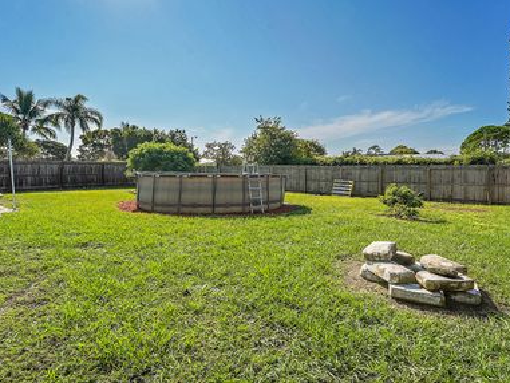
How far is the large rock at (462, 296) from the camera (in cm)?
261.5
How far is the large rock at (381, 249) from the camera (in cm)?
331.2
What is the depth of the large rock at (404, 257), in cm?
332.0
